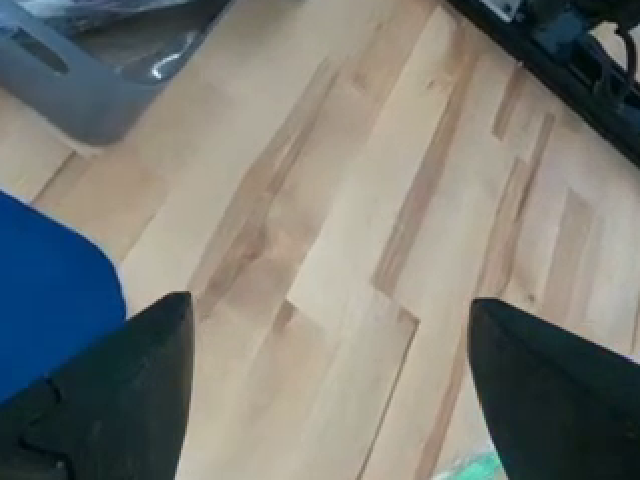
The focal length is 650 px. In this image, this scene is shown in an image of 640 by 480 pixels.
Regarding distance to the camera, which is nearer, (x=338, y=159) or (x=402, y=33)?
(x=338, y=159)

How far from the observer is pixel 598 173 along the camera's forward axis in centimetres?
58.0

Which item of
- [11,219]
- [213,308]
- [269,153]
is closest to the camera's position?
[11,219]

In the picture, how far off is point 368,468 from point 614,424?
1.048 ft

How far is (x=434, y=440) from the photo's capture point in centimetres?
40.1

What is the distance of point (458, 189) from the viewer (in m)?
0.48

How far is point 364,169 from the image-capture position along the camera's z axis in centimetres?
44.4

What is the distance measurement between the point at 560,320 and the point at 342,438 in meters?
0.21

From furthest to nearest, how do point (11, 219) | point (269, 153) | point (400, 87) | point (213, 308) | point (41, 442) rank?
point (400, 87) > point (269, 153) > point (213, 308) > point (11, 219) > point (41, 442)

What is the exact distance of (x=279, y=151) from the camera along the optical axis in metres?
0.41

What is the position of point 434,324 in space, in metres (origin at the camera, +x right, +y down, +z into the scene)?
(0.073, 0.054, 0.431)

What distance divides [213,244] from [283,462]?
0.12 metres

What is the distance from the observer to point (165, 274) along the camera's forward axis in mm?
347

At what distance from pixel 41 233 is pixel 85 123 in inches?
2.45

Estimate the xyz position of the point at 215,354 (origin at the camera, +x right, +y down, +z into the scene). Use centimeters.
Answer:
(-5.6, 6.1, 34.6)

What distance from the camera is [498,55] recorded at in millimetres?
566

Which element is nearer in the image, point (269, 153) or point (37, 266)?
point (37, 266)

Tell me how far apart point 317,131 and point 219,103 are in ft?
0.23

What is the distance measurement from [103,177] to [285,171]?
0.380 ft

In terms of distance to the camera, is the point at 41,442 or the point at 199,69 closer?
the point at 41,442

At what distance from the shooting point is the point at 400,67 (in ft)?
1.63

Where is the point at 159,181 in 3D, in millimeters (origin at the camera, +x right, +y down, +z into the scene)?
(-91, -33, 362)

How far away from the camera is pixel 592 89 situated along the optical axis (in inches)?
23.07
